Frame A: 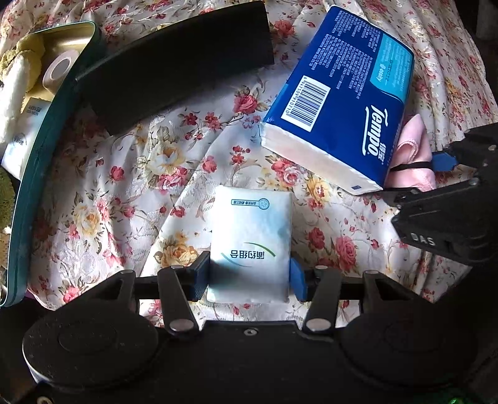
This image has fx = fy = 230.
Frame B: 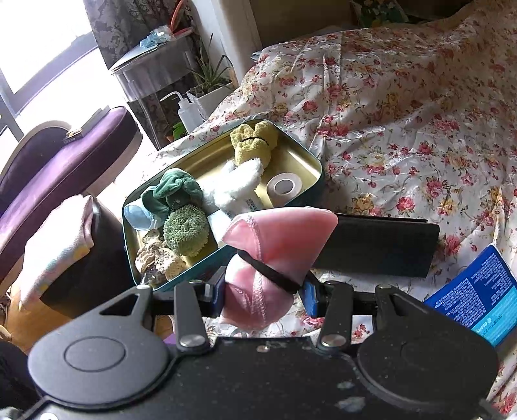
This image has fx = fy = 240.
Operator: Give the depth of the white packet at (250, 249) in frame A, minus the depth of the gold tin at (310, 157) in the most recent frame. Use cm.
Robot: -19.5 cm.
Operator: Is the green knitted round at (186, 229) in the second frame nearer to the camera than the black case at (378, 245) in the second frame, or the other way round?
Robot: The black case.
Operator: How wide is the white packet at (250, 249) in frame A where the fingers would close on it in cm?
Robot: About 4.8 cm.
